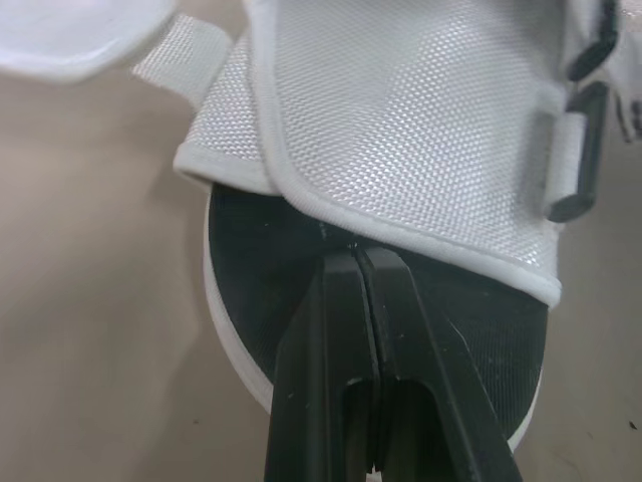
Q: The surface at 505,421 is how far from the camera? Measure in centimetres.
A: 9.1 centimetres
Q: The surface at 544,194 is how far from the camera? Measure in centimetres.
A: 10.4 centimetres
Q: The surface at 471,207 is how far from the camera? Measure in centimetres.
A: 10.1 centimetres
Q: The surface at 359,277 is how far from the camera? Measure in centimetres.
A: 7.5 centimetres
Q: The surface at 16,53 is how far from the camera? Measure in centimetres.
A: 9.3 centimetres
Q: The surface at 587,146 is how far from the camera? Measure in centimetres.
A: 9.5 centimetres
